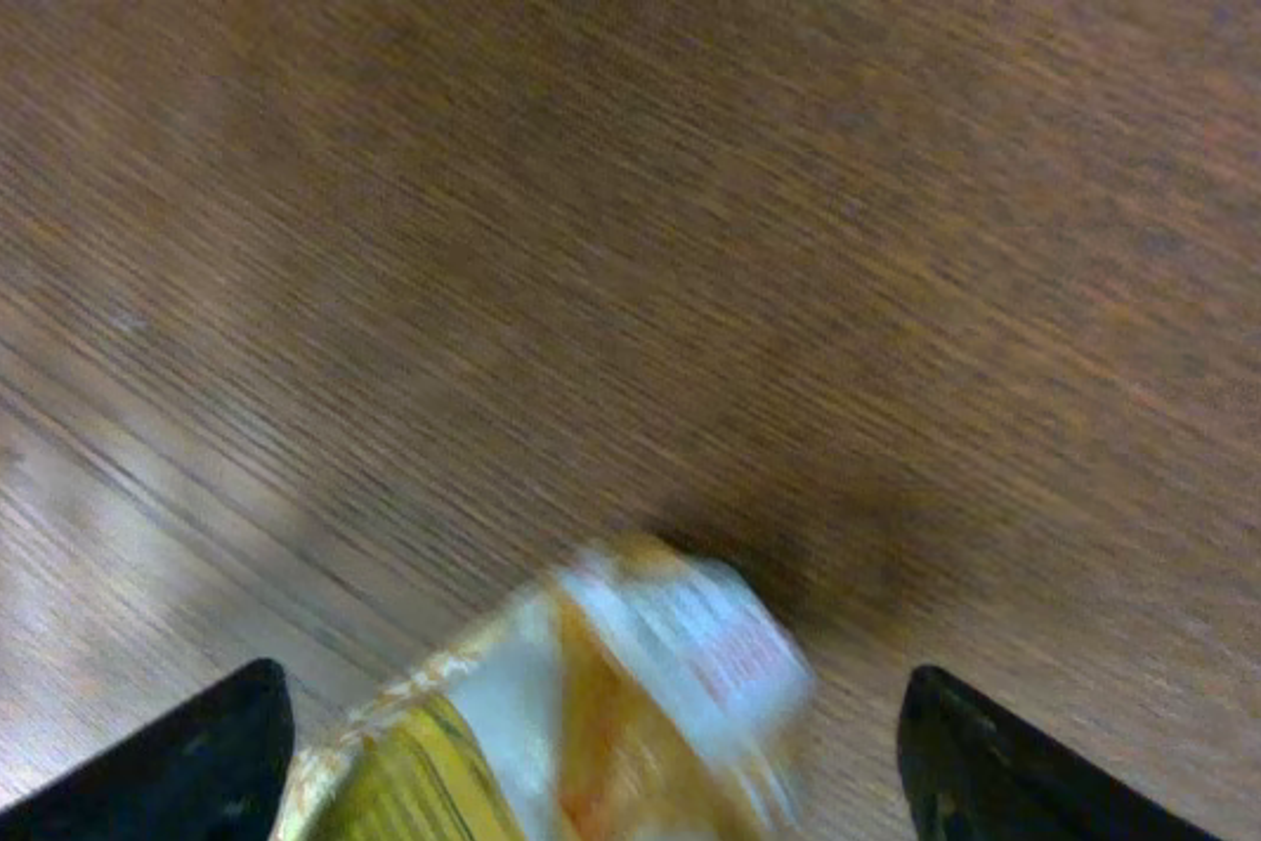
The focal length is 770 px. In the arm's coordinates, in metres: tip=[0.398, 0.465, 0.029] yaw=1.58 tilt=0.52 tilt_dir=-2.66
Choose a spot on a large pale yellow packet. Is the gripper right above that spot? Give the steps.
Large pale yellow packet: pixel (582, 674)
Going straight down, the gripper lands at: (616, 672)
Gap right in the picture ≈ -0.005 m
Gap up in the picture ≈ -0.001 m
Picture right, in the arm's axes = (cos(yaw), sin(yaw)) = (cos(1.58), sin(1.58)) = (-0.009, 1.000)
Picture up, in the arm's axes = (-sin(yaw), cos(yaw)) = (-1.000, -0.009)
Move = gap right × picture right + gap up × picture up = -0.005 × (-0.009, 1.000) + (-0.001) × (-1.000, -0.009) = (0.001, -0.005) m
New position = tip + move = (0.398, 0.465) + (0.001, -0.005) = (0.399, 0.460) m
Distance to move = √(0.001² + (-0.005)²) = 0.005 m
Lined up (within 0.02 m)? 0.005 < 0.02, so yes
